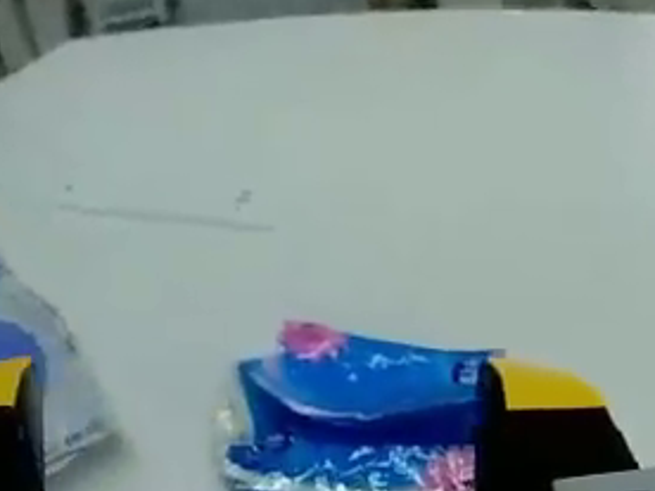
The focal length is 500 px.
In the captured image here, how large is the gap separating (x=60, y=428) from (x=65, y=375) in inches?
1.55

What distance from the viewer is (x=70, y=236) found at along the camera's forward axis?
1.339 ft

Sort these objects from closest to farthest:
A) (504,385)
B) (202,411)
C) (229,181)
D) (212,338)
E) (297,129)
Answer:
1. (504,385)
2. (202,411)
3. (212,338)
4. (229,181)
5. (297,129)

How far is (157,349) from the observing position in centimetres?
30.5

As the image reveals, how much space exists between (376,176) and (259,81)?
0.286 meters

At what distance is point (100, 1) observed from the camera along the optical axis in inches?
103.63

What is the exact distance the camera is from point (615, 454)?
68 mm

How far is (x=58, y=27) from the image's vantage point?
10.018 ft

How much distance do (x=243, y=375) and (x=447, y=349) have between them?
0.116 m

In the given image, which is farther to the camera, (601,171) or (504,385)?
(601,171)

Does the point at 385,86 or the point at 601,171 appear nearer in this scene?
the point at 601,171

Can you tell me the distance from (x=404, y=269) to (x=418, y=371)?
88 millimetres

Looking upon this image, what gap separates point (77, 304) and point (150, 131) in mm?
282

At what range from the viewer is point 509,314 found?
0.299 m

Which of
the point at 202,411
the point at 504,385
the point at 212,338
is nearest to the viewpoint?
the point at 504,385

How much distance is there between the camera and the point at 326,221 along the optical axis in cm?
39.1

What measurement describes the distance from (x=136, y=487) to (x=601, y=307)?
0.288m

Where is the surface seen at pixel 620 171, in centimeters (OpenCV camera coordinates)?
(26.2, -5.0, 38.9)

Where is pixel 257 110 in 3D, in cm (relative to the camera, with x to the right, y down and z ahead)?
(-8.0, -15.7, 56.4)

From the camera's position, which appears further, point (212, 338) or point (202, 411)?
point (212, 338)

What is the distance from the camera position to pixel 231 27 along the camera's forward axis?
0.879 meters

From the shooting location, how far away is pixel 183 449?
0.249 metres

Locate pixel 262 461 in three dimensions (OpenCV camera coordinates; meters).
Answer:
(-0.029, 0.110, 0.237)
